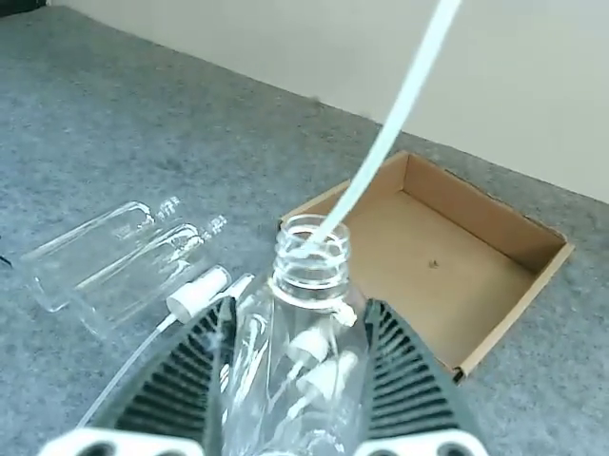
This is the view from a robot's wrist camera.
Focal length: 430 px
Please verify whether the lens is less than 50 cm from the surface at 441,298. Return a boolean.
true
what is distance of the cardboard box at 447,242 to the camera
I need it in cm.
35.7 cm
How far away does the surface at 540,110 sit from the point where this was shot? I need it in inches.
16.1 in
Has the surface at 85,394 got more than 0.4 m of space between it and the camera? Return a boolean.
false
